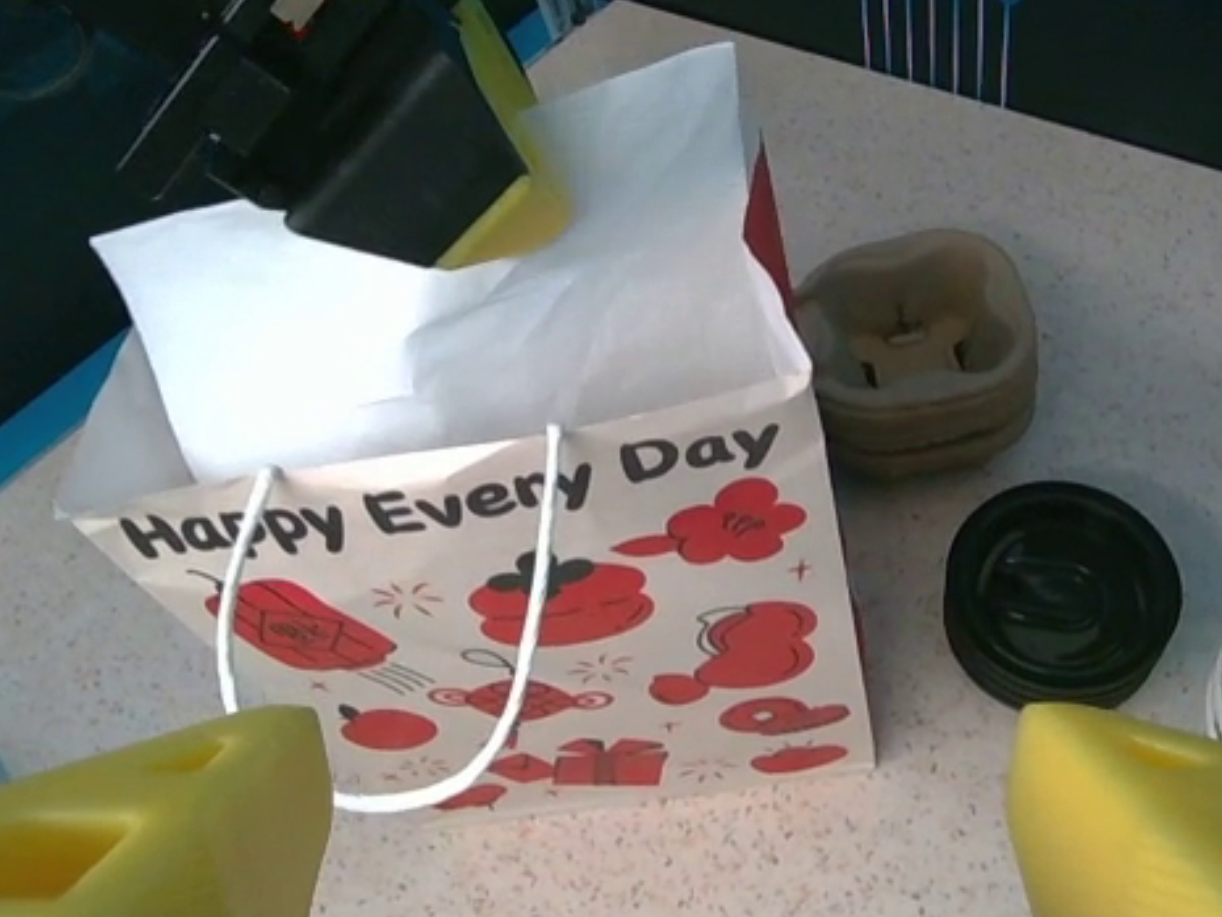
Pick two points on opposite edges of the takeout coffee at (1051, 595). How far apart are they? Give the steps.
True size: about 9.2 cm
Edges: (944, 595), (1183, 595)
Size in pixels = 1183 - 944 = 239 px
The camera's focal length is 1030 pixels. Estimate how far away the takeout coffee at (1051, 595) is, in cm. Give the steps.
Distance = focal length * true size / size in pixels = 1030 * 9.2 / 239 = 39.6 cm
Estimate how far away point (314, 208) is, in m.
0.240
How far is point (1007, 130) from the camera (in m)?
0.686
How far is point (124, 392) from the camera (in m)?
0.318
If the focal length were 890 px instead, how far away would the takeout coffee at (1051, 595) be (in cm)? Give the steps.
Distance = focal length * true size / size in pixels = 890 * 9.2 / 239 = 34.3 cm
